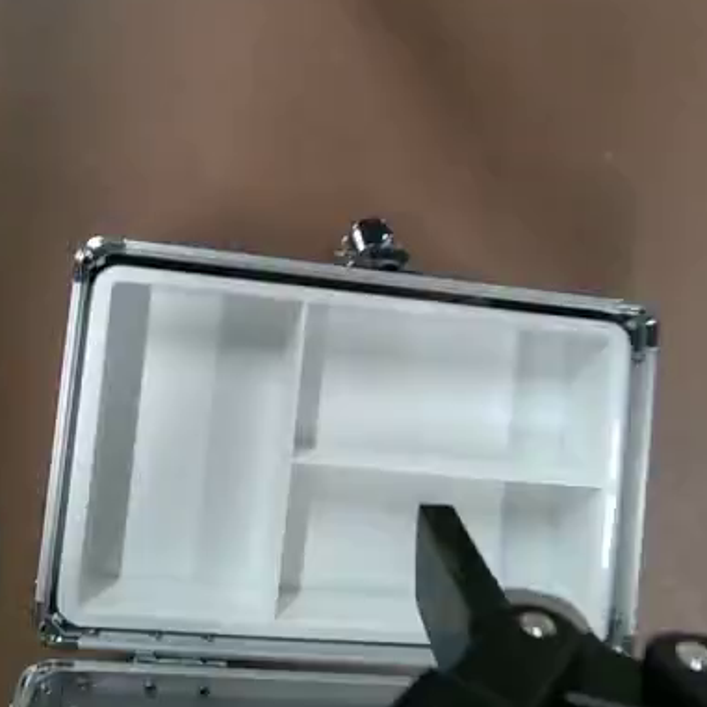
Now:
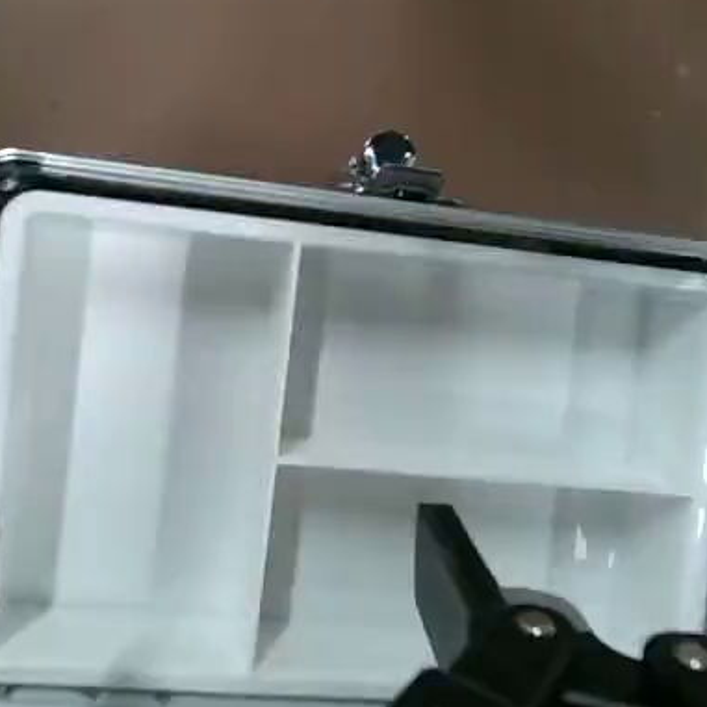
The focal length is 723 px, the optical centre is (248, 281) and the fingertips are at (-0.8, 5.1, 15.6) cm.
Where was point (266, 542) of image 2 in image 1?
[284, 523]
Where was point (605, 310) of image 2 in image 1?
[534, 348]
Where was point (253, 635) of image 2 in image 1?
[275, 593]
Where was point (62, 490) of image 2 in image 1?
[128, 488]
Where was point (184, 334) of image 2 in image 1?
[220, 368]
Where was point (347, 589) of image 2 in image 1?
[347, 559]
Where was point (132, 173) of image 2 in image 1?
[188, 253]
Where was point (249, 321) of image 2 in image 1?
[268, 358]
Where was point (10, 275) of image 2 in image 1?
[98, 327]
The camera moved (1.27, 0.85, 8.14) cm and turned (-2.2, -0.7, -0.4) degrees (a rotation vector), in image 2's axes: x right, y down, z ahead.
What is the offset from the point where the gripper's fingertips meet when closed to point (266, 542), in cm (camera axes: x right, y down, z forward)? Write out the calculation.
Same point in image 1: (284, 523)
Lens distortion: small
With the camera's turn undone = (284, 523) rotated by (2.2, 0.7, 0.4) degrees = (291, 493)
Parallax in y = 493 - 542 = -49 px
Pixels from centre = 493 - 281 = 212 px
Depth = (focal length × move down - pixels from centre × move ahead) / parallax = (723 × 0.85 - 212 × 8.14) / (-49) = (614.55 - 1725.68) / (-49) = -1111.13 / (-49) = 22.7 cm
Right of the camera = (x - centre x) × depth / focal length = (266 - 248) × 22.7 / 723 = 0.6 cm
Down from the camera = (y - centre y) × depth / focal length = (542 - 281) × 22.7 / 723 = 8.2 cm
Offset = (right, down, depth) - fingertips = (0.6, 8.2, 22.7) - (-0.8, 5.1, 15.6) = (1.4, 3.1, 7.1) cm
Between the fingers? no
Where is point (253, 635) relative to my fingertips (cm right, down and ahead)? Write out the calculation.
Same point in image 1: (275, 593)
Lens distortion: small
With the camera's turn undone = (275, 593) rotated by (2.2, 0.7, 0.4) degrees = (281, 561)
Parallax in y = 561 - 635 = -74 px
Pixels from centre = 561 - 281 = 280 px
Depth = (focal length × move down - pixels from centre × move ahead) / parallax = (723 × 0.85 - 280 × 8.14) / (-74) = (614.55 - 2279.2) / (-74) = -1664.65 / (-74) = 22.5 cm
Right of the camera = (x - centre x) × depth / focal length = (253 - 248) × 22.5 / 723 = 0.2 cm
Down from the camera = (y - centre y) × depth / focal length = (635 - 281) × 22.5 / 723 = 11.0 cm
Offset = (right, down, depth) - fingertips = (0.2, 11.0, 22.5) - (-0.8, 5.1, 15.6) = (1.0, 5.9, 6.9) cm
Between the fingers? no
